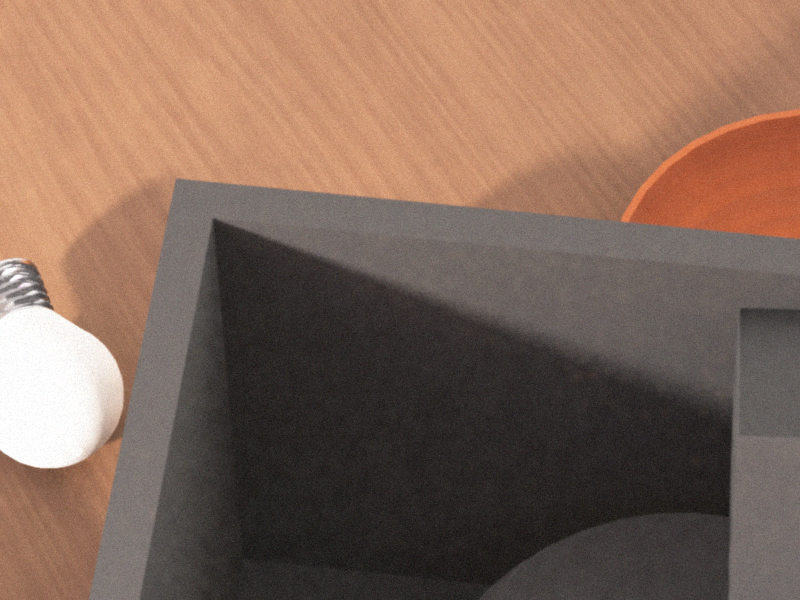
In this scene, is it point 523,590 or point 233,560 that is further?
point 233,560

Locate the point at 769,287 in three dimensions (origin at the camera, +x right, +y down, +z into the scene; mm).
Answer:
(108, -4, 628)

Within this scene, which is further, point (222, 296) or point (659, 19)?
point (659, 19)

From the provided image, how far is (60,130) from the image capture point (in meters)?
0.93

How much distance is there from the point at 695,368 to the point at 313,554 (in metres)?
0.20

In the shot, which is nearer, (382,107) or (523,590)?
(523,590)

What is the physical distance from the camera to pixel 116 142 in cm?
92.3

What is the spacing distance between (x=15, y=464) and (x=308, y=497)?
5.35 inches

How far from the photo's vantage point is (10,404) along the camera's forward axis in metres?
0.79

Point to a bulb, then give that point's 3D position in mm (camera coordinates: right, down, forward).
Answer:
(50, 377), at (-129, 29, 793)

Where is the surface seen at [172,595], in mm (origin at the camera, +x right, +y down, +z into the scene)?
(-66, 86, 623)

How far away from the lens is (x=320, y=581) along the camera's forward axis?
2.639ft

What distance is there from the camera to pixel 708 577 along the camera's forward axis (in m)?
0.70

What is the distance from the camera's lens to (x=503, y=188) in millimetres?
913

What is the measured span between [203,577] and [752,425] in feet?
0.66

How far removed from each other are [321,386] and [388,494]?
7.2 centimetres

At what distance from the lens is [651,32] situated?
96.4 cm

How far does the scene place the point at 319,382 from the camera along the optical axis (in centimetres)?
69.9
